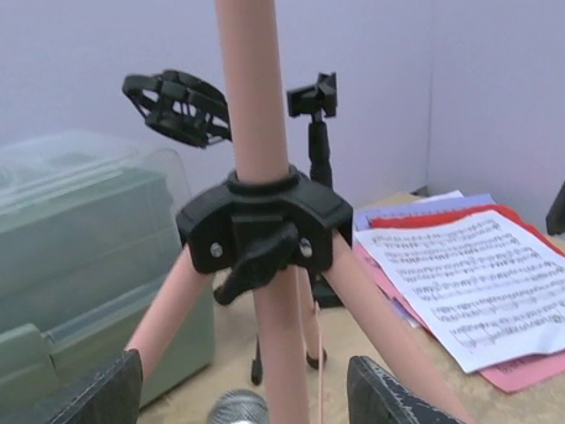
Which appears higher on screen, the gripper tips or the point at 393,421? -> The gripper tips.
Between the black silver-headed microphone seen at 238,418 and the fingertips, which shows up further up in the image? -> The fingertips.
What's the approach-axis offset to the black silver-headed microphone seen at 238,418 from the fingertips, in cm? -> 11.0 centimetres.
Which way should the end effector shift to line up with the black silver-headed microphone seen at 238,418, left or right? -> Left.
